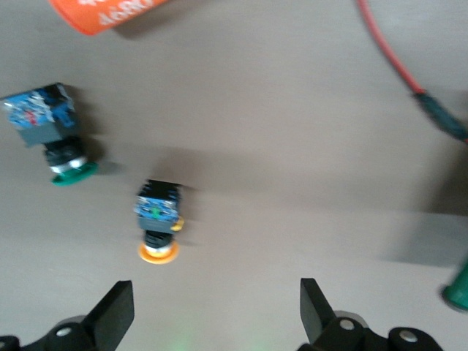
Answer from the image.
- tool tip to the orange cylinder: 0.18 m
